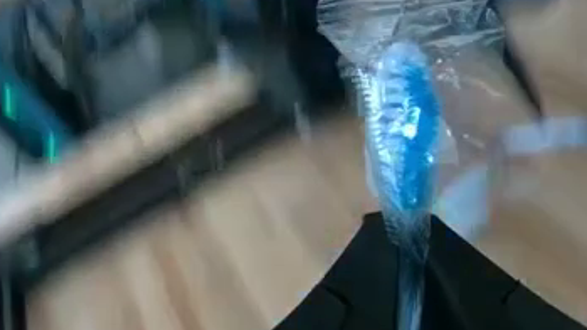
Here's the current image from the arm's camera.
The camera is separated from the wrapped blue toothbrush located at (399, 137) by 9.7 cm.
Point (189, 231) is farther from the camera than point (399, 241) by 43.3 cm.
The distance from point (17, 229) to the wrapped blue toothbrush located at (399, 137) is 57.3 cm.
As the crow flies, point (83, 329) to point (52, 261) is 8.7 cm.
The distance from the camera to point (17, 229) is 58.3 cm.
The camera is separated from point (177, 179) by 56.2 cm.
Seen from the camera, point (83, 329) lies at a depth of 48.3 cm.
